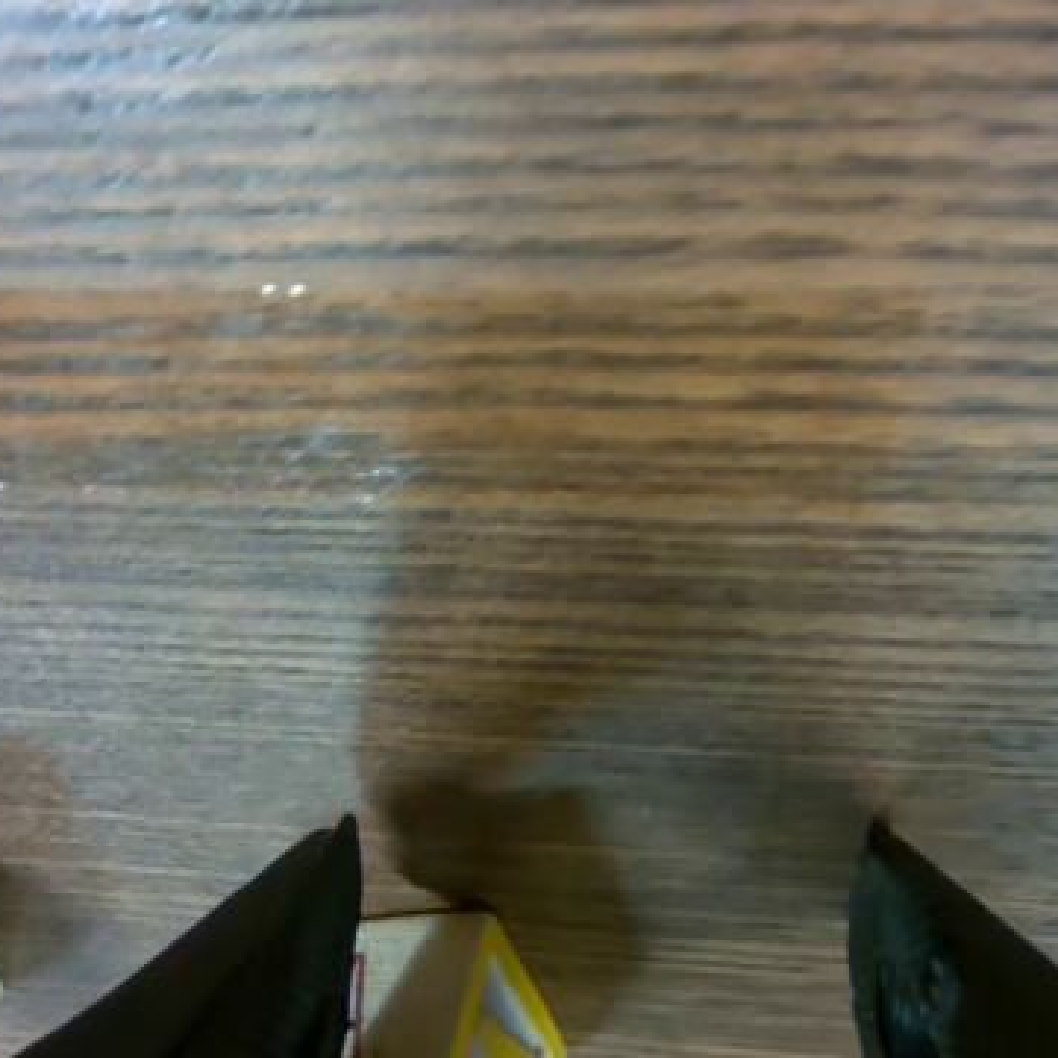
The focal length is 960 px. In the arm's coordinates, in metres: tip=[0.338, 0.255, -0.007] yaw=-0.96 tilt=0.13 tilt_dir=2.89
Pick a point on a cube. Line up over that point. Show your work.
Cube: pixel (442, 988)
Spot straight below the gripper: (607, 842)
Error right in the image: about -0.016 m
Error up in the image: about -0.014 m
Image right, in the arm's axes = (cos(yaw), sin(yaw)) = (cos(-0.96), sin(-0.96)) = (0.574, -0.819)
Image up, in the arm's axes = (-sin(yaw), cos(yaw)) = (0.819, 0.574)
Move = error right * image right + error up * image up = -0.016 * (0.574, -0.819) + (-0.014) * (0.819, 0.574) = (-0.021, 0.005) m
New position = tip + move = (0.338, 0.255) + (-0.021, 0.005) = (0.317, 0.260) m
Length of the move = sqrt((-0.021)^2 + 0.005^2) = 0.022 m
Lined up before the move (within 0.02 m)? 0.022 >= 0.02, so no
